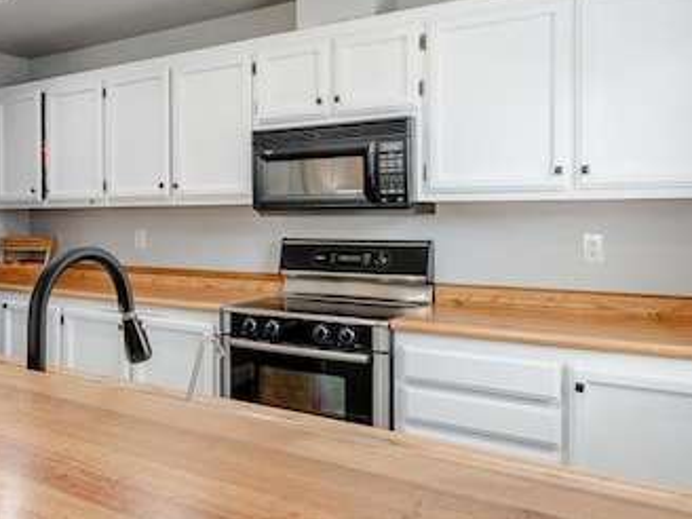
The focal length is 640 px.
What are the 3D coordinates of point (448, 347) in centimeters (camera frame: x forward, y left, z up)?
(256, -36, -32)

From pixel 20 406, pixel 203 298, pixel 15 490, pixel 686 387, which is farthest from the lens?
pixel 203 298

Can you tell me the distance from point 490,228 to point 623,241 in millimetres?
521

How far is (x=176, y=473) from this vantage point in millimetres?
547

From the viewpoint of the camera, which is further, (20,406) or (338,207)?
(338,207)

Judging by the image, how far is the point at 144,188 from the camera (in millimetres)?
3509

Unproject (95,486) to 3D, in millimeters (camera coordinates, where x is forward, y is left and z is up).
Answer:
(509, 208, -188)

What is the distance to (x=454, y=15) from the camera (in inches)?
110

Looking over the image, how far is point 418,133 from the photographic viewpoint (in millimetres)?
2879

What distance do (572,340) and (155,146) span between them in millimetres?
2308

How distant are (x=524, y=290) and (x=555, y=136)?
0.73m

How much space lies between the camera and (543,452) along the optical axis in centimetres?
246

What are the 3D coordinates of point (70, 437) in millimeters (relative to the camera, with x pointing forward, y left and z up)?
(616, 280, -182)

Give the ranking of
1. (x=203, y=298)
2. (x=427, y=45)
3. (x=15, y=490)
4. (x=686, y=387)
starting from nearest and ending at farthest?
(x=15, y=490), (x=686, y=387), (x=427, y=45), (x=203, y=298)

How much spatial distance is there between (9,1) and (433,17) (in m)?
2.20

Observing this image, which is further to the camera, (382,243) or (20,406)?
(382,243)

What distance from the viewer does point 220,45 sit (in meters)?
3.50

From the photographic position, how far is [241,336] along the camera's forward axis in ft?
9.43

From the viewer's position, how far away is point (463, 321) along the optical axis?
2685mm

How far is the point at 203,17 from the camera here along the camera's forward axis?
359cm

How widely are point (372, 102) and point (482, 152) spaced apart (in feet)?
1.73

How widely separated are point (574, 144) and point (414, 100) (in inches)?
25.9

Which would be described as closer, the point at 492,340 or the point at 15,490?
the point at 15,490
